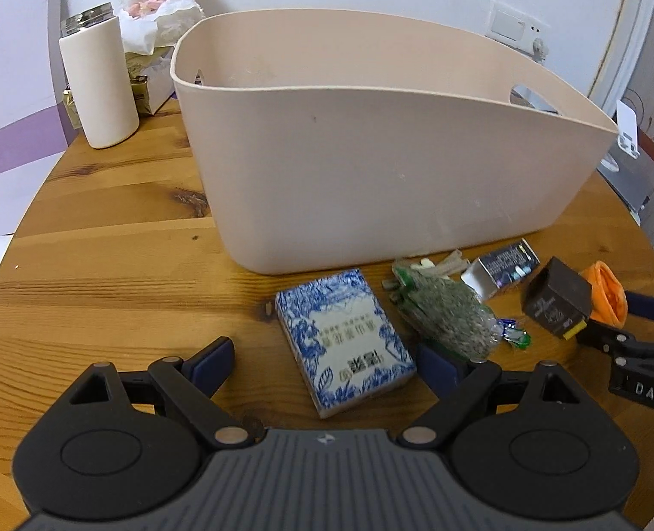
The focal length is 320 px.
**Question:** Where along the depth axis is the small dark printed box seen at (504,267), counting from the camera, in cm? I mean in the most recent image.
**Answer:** 18.0 cm

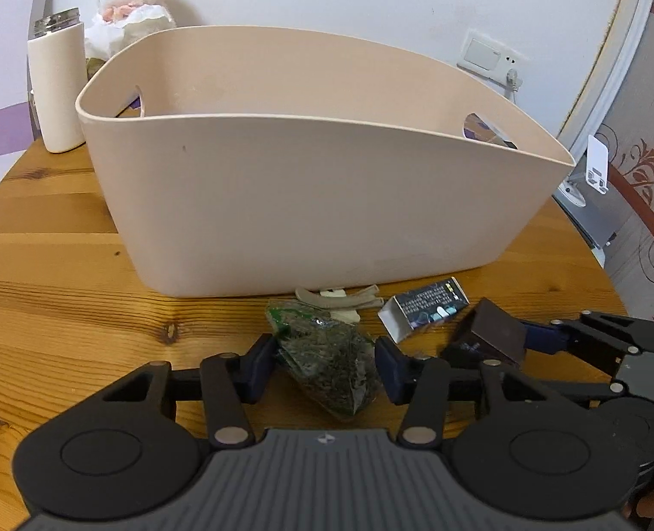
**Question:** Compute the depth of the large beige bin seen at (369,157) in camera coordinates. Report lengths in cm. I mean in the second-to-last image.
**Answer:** 11.9 cm

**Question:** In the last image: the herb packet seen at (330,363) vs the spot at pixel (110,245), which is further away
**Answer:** the spot at pixel (110,245)

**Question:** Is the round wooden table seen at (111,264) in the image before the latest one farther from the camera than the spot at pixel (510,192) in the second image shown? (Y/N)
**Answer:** Y

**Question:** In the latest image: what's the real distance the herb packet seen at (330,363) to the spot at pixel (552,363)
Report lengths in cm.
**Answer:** 19.4 cm

